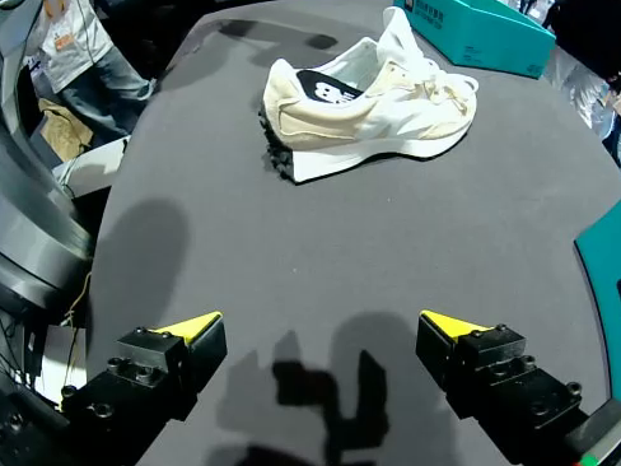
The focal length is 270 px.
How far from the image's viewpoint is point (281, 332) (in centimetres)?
21.8

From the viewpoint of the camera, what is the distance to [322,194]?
28.1 cm

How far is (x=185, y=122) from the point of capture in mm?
361

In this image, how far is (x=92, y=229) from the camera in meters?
0.548

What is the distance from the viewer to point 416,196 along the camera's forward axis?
0.893 feet

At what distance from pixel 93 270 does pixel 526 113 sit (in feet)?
2.371

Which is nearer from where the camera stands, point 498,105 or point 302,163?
point 302,163

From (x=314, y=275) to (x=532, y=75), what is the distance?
70.9 cm

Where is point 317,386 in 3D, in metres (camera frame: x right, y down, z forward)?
(0.005, 0.125, 0.194)

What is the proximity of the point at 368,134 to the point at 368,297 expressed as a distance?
157mm

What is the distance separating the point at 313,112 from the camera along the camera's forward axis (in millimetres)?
223

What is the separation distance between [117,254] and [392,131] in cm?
34.1

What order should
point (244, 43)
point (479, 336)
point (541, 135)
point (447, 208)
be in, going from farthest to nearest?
1. point (244, 43)
2. point (541, 135)
3. point (447, 208)
4. point (479, 336)

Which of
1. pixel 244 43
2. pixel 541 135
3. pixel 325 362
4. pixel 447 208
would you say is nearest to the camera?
pixel 325 362

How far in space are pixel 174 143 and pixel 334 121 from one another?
0.246 m

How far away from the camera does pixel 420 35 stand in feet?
1.621

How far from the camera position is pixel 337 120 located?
0.229m

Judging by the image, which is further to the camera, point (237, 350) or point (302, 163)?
point (302, 163)

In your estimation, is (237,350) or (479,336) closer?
(479,336)

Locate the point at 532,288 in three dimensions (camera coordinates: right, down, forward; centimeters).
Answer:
(23.4, 6.3, 21.0)

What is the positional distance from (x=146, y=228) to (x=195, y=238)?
7.3 centimetres

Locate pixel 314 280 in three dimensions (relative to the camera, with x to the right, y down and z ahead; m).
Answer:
(0.004, 0.042, 0.238)

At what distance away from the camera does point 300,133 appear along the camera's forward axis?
0.792 ft
